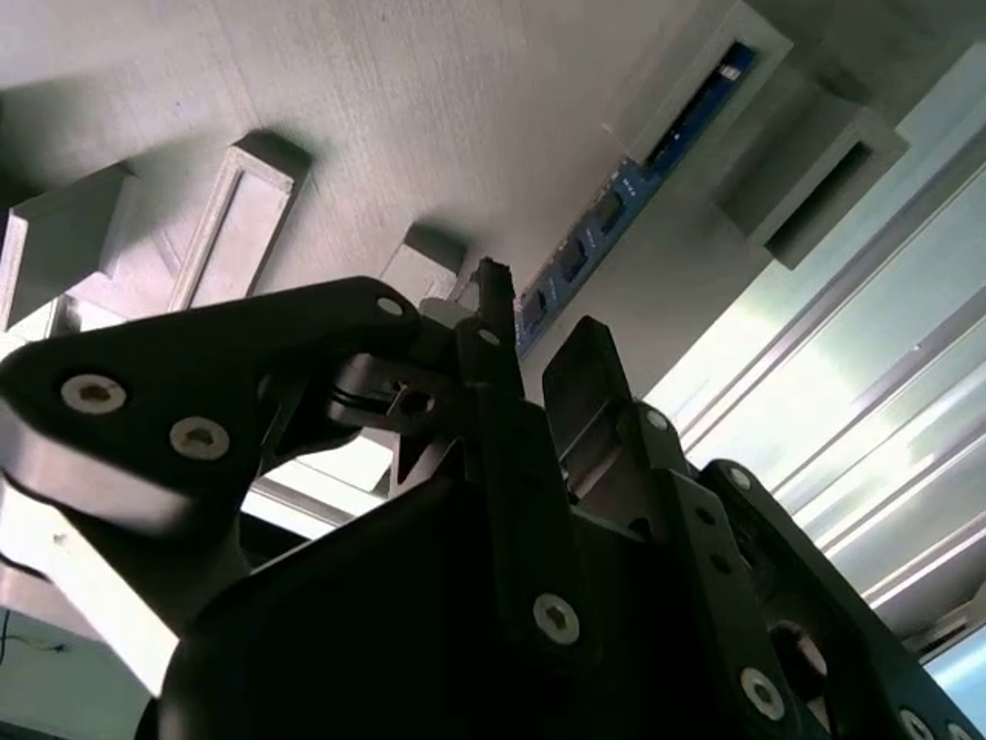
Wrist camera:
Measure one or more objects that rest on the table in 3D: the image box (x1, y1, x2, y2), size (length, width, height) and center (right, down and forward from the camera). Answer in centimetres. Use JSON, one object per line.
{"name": "gray rectangular block", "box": [719, 89, 907, 268], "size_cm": [3.4, 1.6, 2.6], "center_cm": [7.3, -4.7, 14.5]}

